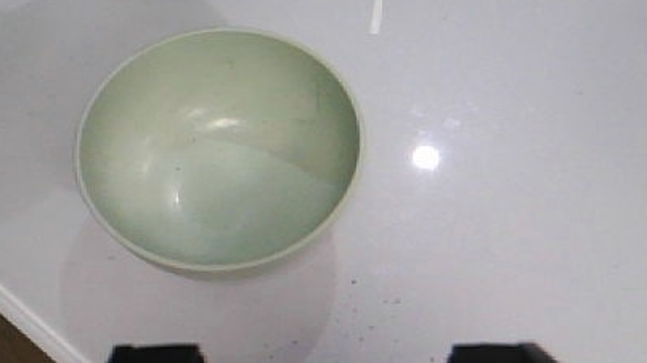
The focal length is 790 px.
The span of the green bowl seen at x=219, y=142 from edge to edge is 128 mm.
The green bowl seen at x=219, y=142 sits 411 mm from the camera.
